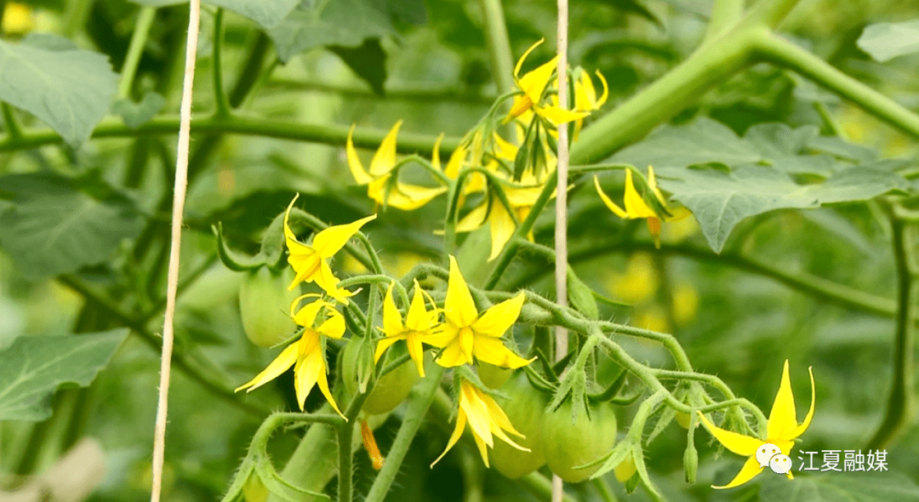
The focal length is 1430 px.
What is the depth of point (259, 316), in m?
0.326
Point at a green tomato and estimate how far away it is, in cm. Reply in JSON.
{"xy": [525, 423], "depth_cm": 32.7}
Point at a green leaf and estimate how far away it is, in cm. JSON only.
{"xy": [767, 194], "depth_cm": 37.8}
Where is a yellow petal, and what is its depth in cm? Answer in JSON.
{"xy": [783, 409], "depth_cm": 29.4}
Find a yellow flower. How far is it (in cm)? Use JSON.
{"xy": [774, 433], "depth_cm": 29.7}
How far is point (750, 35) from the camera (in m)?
0.434
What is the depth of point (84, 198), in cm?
48.9
